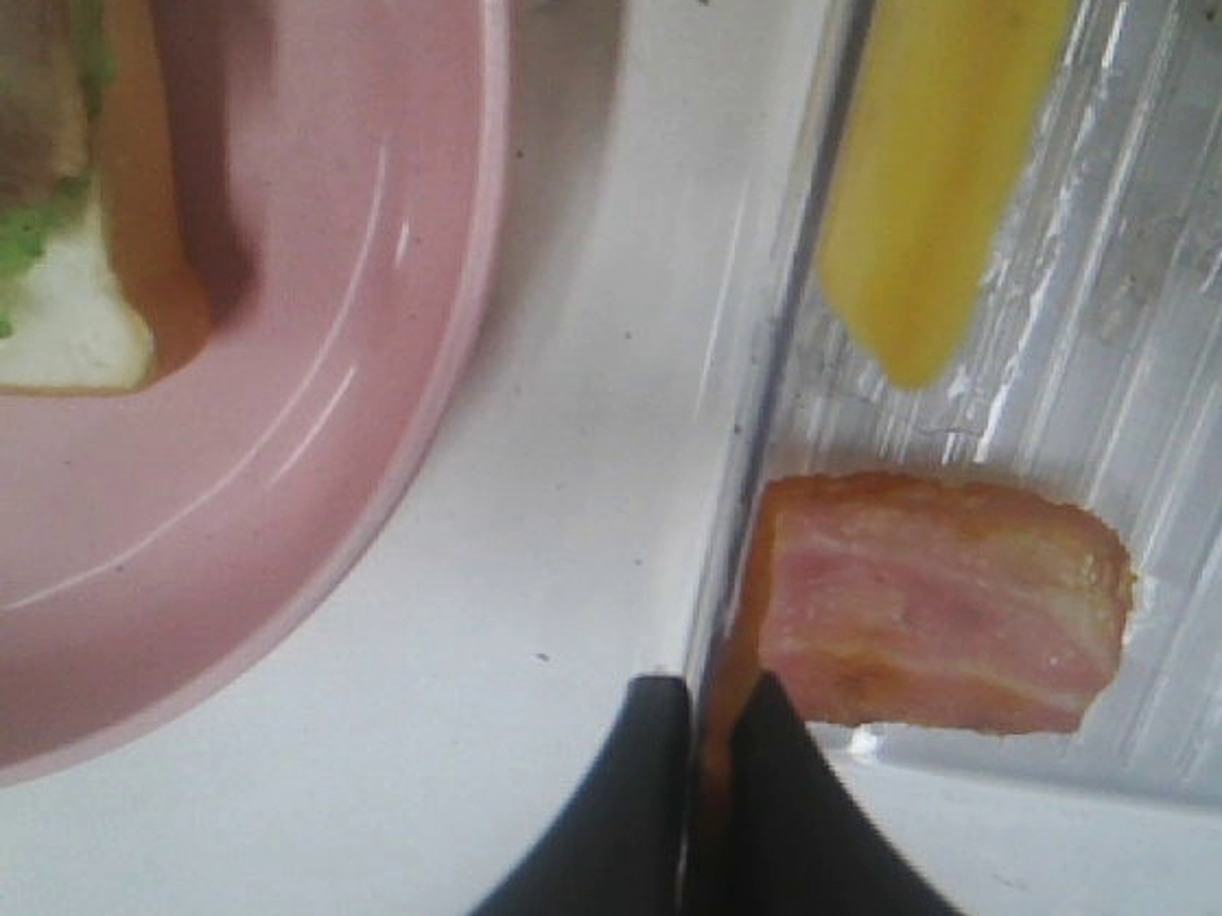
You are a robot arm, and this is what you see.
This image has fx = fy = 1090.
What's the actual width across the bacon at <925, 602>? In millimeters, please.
58 millimeters.
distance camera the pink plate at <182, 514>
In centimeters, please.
16.2 centimeters.
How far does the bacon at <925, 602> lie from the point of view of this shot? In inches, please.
6.7 inches.
